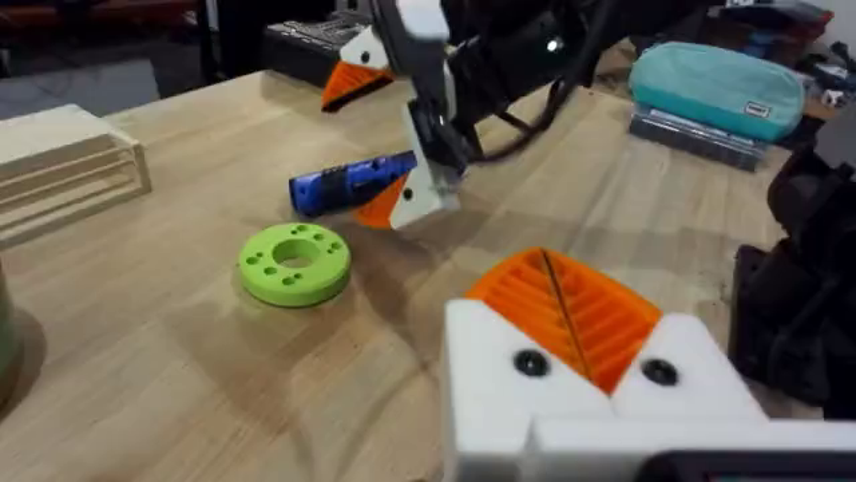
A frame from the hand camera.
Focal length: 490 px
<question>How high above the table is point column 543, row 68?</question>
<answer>~0.18 meters</answer>
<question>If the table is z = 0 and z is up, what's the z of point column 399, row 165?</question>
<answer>~0.05 meters</answer>
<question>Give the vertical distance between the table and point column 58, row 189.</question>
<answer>~0.02 meters</answer>
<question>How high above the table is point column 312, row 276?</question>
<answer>~0.02 meters</answer>
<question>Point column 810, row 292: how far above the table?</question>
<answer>~0.07 meters</answer>
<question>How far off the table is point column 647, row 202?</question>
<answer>~0.00 meters</answer>
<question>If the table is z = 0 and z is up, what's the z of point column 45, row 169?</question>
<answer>~0.04 meters</answer>
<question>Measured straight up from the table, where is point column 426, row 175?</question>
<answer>~0.09 meters</answer>
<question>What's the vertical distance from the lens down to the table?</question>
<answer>~0.28 meters</answer>
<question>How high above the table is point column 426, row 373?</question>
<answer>~0.00 meters</answer>
